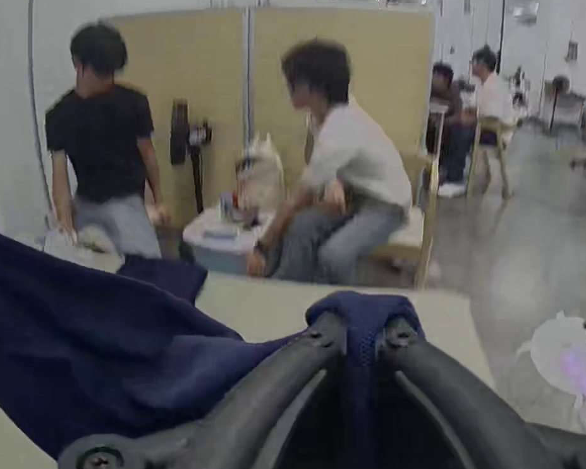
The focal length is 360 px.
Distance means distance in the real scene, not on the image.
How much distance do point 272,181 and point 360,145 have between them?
0.789 meters

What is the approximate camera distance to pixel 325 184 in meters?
1.368

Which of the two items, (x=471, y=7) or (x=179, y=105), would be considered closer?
(x=179, y=105)

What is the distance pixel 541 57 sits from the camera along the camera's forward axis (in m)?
5.221

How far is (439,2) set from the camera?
5.213 metres

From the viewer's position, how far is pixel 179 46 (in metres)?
1.787

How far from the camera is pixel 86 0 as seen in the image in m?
1.752

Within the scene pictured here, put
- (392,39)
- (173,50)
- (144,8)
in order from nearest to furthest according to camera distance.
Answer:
(392,39) < (173,50) < (144,8)

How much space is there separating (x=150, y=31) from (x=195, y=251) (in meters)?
1.267

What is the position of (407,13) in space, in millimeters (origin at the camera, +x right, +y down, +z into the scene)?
(541, -1082, 1473)

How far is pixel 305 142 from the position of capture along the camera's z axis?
1.930 m

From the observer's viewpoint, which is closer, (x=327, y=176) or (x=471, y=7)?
(x=327, y=176)

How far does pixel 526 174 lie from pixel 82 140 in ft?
13.728

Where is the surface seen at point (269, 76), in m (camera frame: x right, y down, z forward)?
(-0.146, -0.840, 1.811)

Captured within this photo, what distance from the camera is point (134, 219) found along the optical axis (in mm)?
1462

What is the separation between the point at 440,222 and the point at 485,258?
59.3cm

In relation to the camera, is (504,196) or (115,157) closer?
(115,157)

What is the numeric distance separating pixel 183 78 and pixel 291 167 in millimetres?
811

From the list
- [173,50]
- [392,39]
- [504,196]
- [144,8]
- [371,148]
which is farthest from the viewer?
[504,196]

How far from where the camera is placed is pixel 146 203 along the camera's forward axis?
1.703m

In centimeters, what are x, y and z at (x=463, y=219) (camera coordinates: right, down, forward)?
(133.8, -8.5, 262.6)

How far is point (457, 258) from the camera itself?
2.149 m

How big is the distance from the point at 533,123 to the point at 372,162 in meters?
6.601
